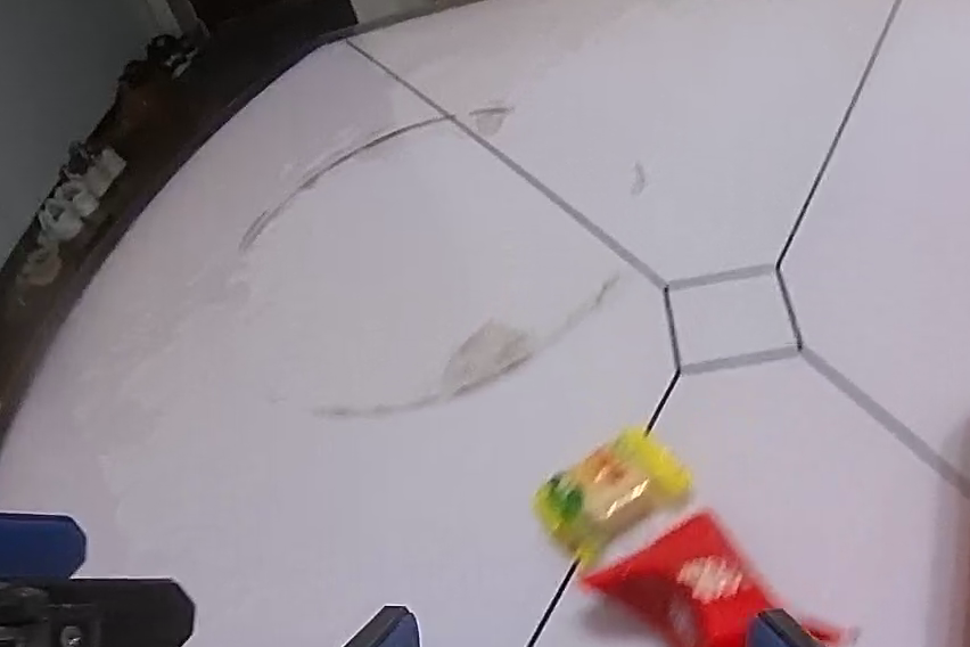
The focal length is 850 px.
Which way, left or right, should you tell someone standing in front of the camera and facing it to turn so the red snack packet at (684, 581) is straight ahead?
=> left
Pulling the red snack packet at (684, 581) toward the side edge of the photo it's closest to: right or left?
=> right
